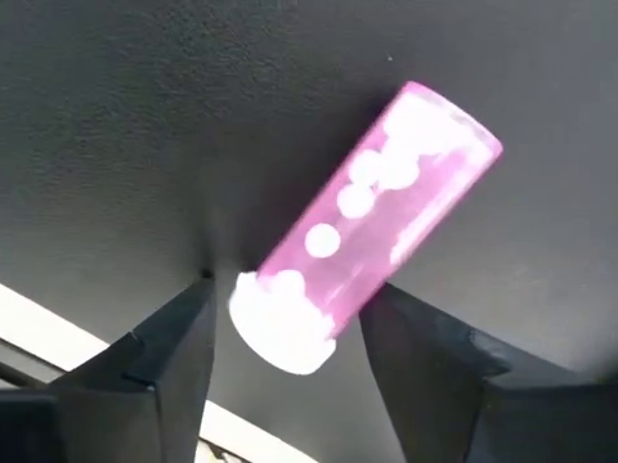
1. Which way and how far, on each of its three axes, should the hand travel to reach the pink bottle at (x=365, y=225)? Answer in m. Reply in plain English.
The end effector reaches the pink bottle at (x=365, y=225) with its fingertips after moving 0.009m right, 0.029m up and 0.022m back.
